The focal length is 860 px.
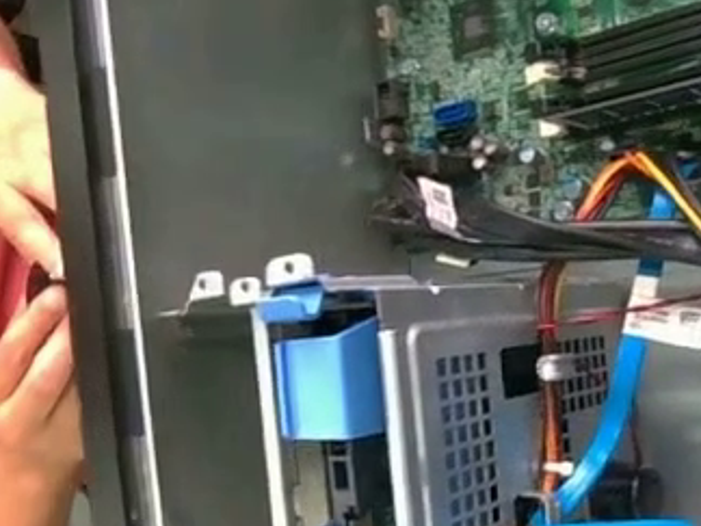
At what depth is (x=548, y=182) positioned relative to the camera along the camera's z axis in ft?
1.084

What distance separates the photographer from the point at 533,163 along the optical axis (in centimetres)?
33.4

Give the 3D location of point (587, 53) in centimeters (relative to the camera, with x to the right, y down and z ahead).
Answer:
(8.7, -7.6, 31.6)

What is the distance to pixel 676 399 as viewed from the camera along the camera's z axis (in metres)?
0.314

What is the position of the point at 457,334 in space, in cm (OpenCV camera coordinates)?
(3.0, 2.0, 24.0)

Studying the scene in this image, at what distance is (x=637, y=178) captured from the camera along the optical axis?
279 mm

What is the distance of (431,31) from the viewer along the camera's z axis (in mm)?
371

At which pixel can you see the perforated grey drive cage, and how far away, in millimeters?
(466,455), 237 millimeters

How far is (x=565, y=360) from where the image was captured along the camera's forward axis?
0.266m

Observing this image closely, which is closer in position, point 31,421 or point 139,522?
point 139,522

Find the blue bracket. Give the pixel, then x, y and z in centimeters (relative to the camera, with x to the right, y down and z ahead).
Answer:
(329,375), at (-0.5, 2.9, 21.7)

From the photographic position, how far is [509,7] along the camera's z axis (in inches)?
13.61

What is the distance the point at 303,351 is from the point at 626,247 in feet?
0.338

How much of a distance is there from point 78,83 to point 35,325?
277 millimetres

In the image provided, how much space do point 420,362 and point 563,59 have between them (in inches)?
5.69

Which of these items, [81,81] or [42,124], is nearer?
[81,81]

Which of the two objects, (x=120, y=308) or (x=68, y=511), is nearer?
(x=120, y=308)

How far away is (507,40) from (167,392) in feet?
0.630

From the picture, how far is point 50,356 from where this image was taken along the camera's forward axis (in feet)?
1.661
